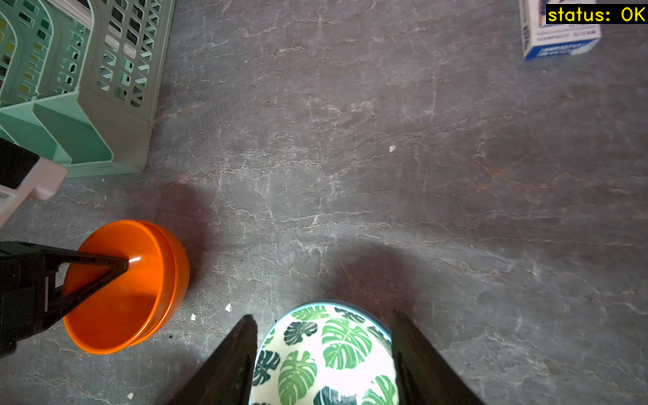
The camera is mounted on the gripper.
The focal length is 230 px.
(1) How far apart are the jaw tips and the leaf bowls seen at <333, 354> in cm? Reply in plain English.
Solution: About 12.6 centimetres straight-line.
